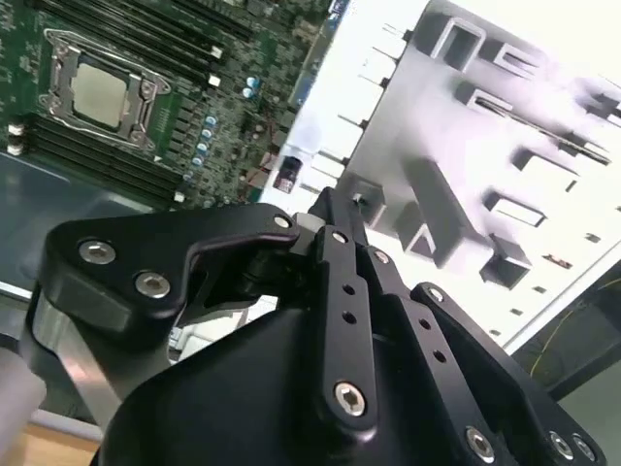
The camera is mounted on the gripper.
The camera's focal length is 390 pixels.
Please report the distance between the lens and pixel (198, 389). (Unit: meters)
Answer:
~0.063 meters
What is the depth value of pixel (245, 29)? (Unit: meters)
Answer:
~0.293 meters
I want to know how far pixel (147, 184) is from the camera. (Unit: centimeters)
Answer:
~36.7 centimeters
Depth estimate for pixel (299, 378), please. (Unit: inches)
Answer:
~2.9 inches
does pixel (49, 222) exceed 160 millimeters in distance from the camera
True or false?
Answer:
true
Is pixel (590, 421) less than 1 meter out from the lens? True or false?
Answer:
false
